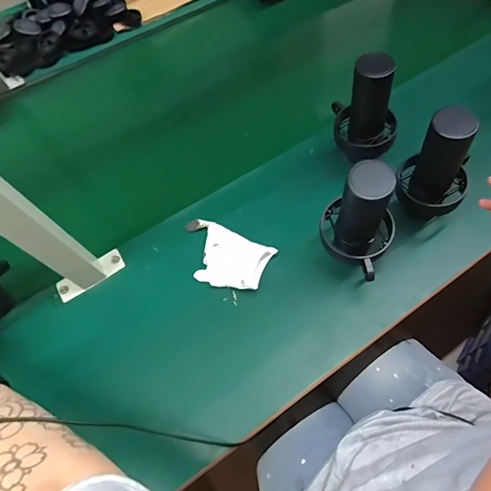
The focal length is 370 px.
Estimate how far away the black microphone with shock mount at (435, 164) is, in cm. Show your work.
Opposite edges: (473, 114), (410, 214)
Real span ≈ 16.0 cm
Apparent span = sqrt((473 - 410)^2 + (214 - 114)^2) = 118 px
Depth = focal length * real span / apparent span = 370 * 16.0 / 118 = 50.2 cm
